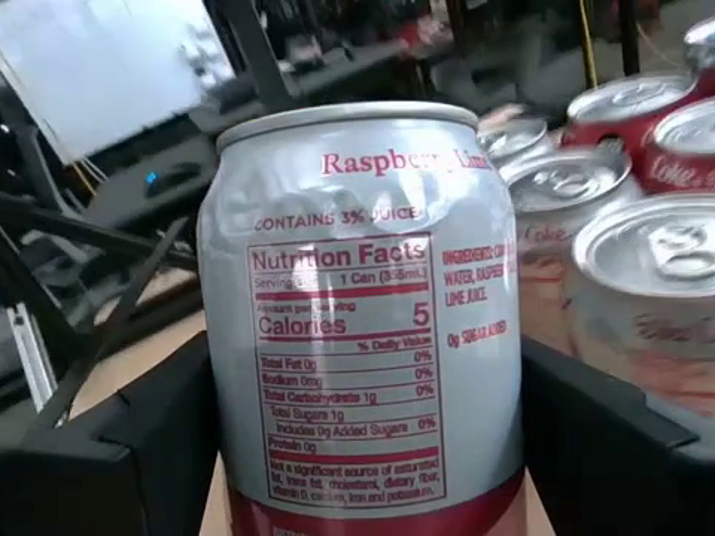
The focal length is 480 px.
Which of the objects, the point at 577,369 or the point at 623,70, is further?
the point at 623,70

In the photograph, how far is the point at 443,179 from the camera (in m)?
0.079

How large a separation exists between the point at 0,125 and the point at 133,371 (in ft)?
10.056

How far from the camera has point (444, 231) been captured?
77 mm

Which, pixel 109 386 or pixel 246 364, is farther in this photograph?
pixel 109 386

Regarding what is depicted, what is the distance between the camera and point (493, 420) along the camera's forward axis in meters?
0.081

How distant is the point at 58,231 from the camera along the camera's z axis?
0.508 meters

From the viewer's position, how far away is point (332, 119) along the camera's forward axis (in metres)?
0.078

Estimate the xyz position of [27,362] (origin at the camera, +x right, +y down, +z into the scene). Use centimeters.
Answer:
(-35.6, 10.2, 49.8)

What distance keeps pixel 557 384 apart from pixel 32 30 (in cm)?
346.1

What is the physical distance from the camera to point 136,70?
2890 mm

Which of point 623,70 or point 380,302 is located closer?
point 380,302

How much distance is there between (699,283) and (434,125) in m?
0.089

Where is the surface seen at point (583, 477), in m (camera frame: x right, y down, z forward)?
(0.035, 0.033, 0.077)

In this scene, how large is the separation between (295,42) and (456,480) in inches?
58.84

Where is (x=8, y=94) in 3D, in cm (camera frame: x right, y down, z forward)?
(-205.9, -102.2, 270.6)

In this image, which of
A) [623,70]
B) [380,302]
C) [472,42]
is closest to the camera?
[380,302]

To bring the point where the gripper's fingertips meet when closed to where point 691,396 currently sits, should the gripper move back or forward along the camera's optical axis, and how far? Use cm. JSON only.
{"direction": "forward", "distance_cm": 1.9}

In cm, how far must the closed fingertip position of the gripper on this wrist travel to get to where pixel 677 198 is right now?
11.4

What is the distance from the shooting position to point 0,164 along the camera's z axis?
9.221ft

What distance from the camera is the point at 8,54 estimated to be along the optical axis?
261.6cm

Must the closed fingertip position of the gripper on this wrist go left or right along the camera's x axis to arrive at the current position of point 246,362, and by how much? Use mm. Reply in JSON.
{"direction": "left", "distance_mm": 23}

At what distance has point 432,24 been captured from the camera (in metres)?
2.452

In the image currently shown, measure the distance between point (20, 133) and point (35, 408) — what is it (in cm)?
294.5

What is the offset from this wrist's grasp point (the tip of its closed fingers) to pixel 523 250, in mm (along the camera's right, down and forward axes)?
(59, -25, 79)

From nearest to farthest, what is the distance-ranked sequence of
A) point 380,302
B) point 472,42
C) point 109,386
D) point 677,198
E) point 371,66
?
point 380,302 → point 677,198 → point 109,386 → point 371,66 → point 472,42

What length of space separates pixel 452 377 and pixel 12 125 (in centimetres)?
350.8
